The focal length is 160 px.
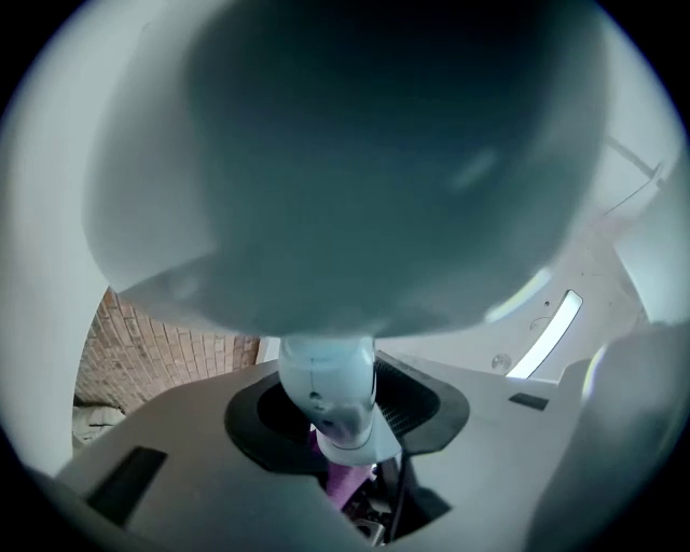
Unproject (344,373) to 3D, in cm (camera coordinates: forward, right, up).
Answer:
(6.7, 0.0, -4.5)

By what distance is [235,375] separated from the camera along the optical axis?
2.64 inches

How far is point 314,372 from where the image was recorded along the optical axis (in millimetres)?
66

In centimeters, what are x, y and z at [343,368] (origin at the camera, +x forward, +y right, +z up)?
(6.7, 0.0, -4.2)

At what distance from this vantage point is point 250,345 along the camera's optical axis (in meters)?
0.918

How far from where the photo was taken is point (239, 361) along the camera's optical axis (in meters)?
0.925

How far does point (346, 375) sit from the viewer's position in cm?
6.8

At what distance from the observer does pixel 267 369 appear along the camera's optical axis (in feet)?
0.255

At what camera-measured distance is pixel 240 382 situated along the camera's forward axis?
6.3cm

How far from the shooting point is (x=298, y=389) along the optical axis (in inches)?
2.62

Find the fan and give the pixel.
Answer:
(345, 173)
